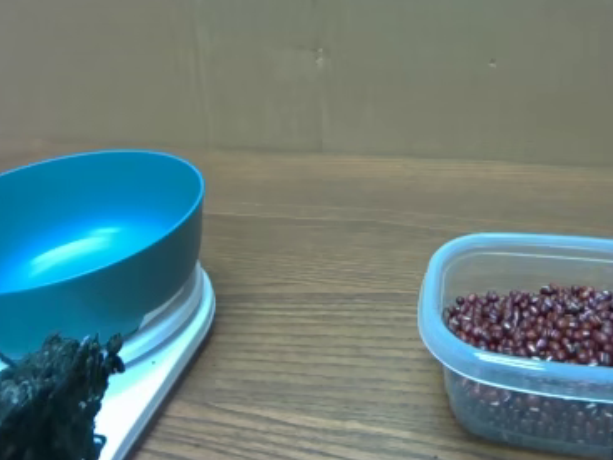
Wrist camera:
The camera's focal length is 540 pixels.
(1) Figure out whether the white scale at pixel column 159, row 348 lies left or right of the hand.
Solution: left
(2) To center the gripper on the blue bowl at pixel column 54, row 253, go left or right?
Solution: left
(3) Checking: how far is the white scale from my camera right now, in inches? Number only.
Solution: 13
(4) Tell me how much farther the gripper must advance to line up with the blue bowl. I need it in inches. Number only.
Solution: 10
